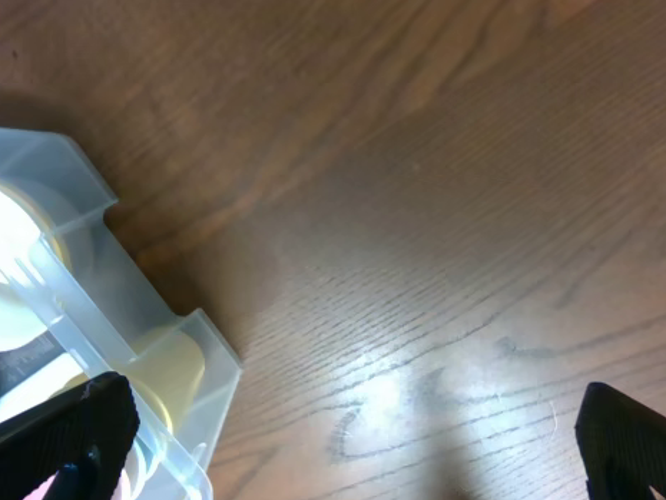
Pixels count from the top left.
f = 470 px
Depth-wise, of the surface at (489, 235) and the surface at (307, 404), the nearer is the surface at (489, 235).
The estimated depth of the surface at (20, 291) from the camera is 23.8 cm.
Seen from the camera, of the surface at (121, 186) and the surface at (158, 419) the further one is the surface at (121, 186).
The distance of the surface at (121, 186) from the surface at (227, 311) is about 12.3 cm.
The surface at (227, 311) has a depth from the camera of 37.1 cm.
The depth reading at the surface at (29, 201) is 29.9 cm.
